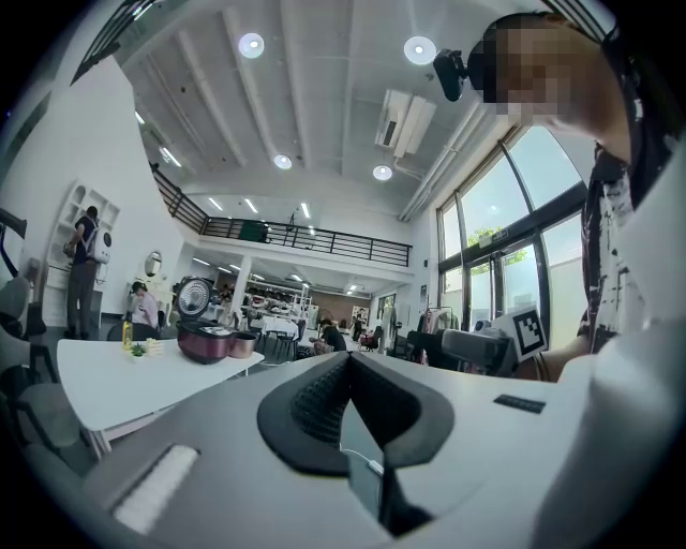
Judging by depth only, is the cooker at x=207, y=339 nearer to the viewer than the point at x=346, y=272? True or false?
True.
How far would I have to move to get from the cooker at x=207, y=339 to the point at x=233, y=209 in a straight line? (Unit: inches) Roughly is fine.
Approx. 391 in.
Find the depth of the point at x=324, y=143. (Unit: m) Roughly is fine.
Approx. 4.59 m.
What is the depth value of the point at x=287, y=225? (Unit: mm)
Approx. 5432 mm.
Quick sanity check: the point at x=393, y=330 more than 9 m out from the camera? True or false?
False.
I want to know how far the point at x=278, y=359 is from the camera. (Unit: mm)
Approx. 2886 mm.
